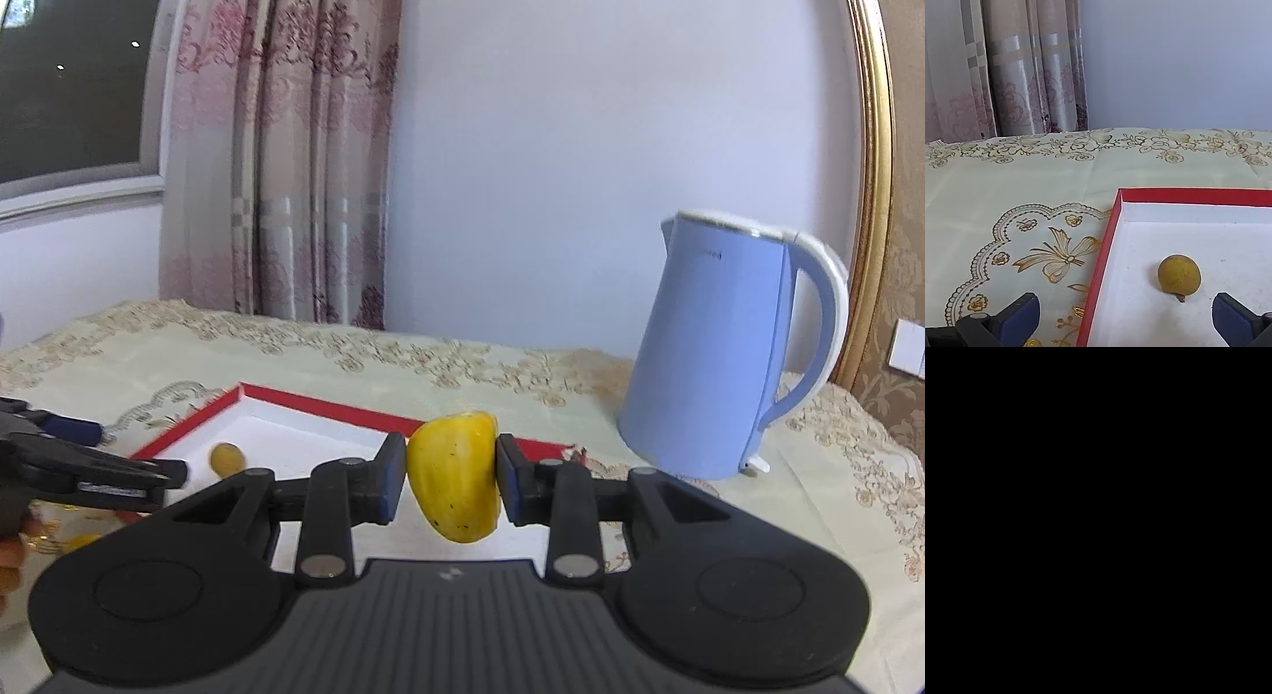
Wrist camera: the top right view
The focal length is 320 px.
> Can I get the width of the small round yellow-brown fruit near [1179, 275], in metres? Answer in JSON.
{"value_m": 0.033}
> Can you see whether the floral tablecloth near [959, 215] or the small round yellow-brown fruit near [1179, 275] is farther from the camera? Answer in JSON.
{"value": "floral tablecloth"}
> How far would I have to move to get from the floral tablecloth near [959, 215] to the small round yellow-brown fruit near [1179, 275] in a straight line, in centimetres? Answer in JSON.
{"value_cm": 26.1}
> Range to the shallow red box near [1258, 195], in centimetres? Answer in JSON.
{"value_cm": 28.4}
